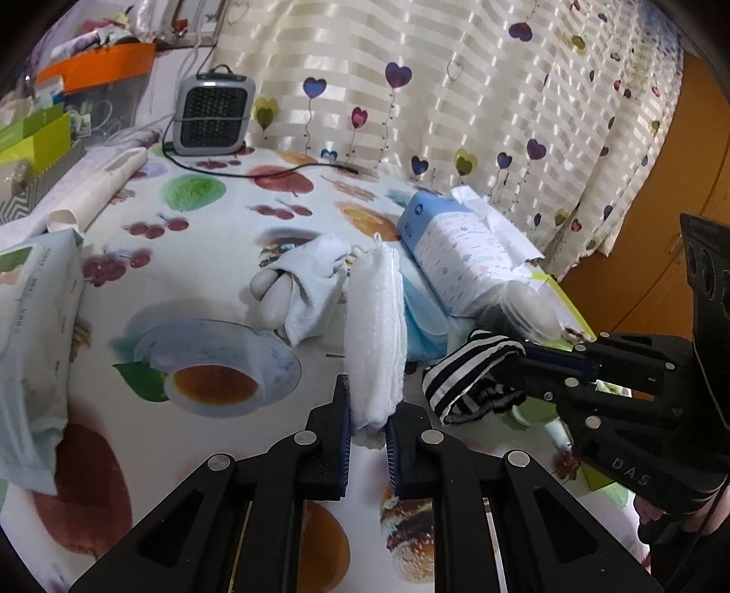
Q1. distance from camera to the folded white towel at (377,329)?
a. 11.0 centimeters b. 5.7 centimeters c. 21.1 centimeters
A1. a.

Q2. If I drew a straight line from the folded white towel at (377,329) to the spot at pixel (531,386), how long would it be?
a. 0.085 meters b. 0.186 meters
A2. a.

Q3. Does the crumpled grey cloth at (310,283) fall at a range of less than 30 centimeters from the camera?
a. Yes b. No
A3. a.

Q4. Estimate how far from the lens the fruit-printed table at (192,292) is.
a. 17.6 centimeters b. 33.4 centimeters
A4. a.

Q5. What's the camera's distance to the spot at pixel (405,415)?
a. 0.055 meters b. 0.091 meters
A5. b.

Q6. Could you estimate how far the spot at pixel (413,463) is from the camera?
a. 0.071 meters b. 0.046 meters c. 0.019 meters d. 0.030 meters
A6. a.

